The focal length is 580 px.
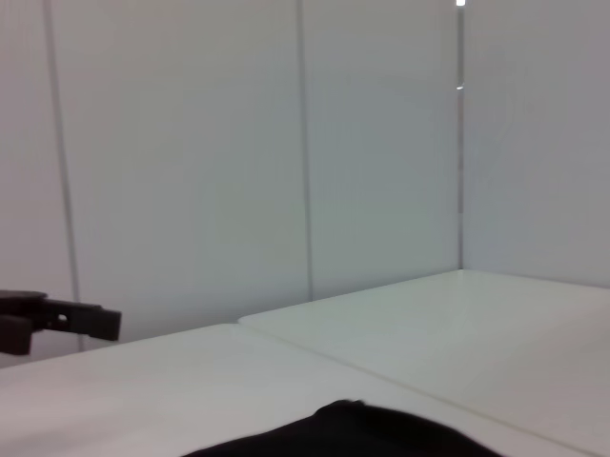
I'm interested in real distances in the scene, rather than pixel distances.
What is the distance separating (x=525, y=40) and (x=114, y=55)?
28.33 inches

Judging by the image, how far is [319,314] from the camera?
91.8 cm

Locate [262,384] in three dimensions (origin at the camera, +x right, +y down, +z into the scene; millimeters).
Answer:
(-52, 168, 629)

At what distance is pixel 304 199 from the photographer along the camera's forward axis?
1008mm

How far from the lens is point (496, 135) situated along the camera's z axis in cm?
113.6

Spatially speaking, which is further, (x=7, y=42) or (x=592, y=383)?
(x=7, y=42)

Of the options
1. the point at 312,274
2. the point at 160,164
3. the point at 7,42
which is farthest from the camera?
the point at 312,274

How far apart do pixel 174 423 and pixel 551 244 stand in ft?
2.633

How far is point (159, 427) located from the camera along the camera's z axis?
530 millimetres

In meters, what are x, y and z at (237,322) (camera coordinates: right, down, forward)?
(-0.121, 0.153, 0.958)

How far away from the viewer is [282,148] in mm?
974

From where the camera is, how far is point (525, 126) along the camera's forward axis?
3.564 ft

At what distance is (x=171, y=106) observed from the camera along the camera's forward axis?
0.863 meters

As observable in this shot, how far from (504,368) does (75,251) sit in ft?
1.902

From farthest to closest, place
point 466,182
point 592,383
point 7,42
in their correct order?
point 466,182 → point 7,42 → point 592,383

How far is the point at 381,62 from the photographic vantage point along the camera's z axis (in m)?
1.073

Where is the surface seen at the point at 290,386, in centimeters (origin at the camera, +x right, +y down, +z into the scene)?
(-2.2, 16.7, 61.9)

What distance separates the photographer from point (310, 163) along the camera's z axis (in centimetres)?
100.7

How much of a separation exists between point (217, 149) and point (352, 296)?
0.359 meters

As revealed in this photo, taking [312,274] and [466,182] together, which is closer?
[312,274]

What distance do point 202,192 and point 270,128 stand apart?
16.0cm

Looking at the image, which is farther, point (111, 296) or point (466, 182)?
point (466, 182)

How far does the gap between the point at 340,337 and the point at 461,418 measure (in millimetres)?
286
